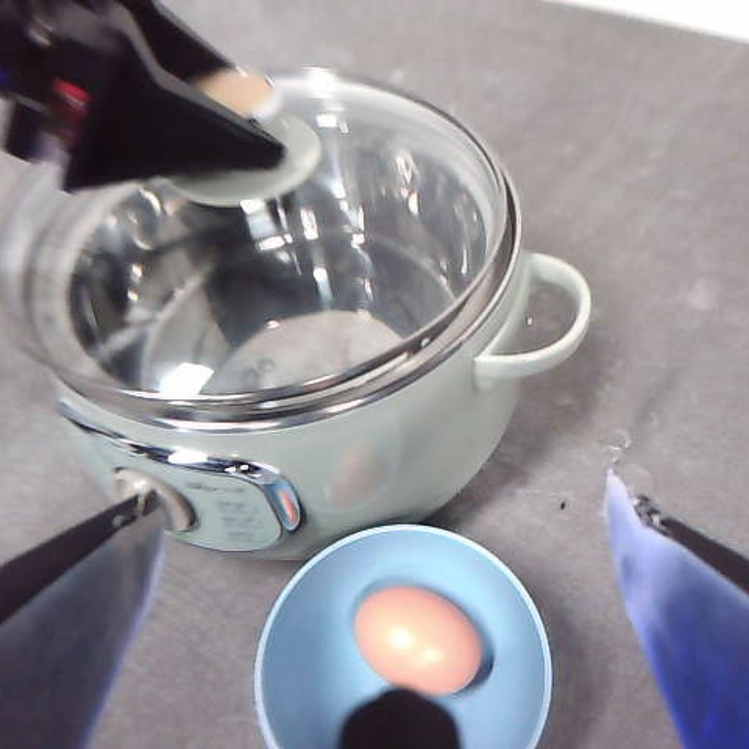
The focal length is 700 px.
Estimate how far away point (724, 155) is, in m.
0.555
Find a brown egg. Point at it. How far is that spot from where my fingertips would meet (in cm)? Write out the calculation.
Where the fingertips would meet: at (394, 541), depth ≈ 12.3 cm
Brown egg: at (418, 637), depth ≈ 31.2 cm
Forward = object depth - fingertip depth = 31.2 - 12.3 = 18.9 cm
Right of the fingertips ≈ 1.2 cm
Down from the fingertips ≈ 8.8 cm
Total distance = √(forward² + right² + down²) = √(18.9² + 1.2² + 8.8²) = 20.9 cm
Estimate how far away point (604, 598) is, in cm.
9.1
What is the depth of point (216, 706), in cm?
9.6
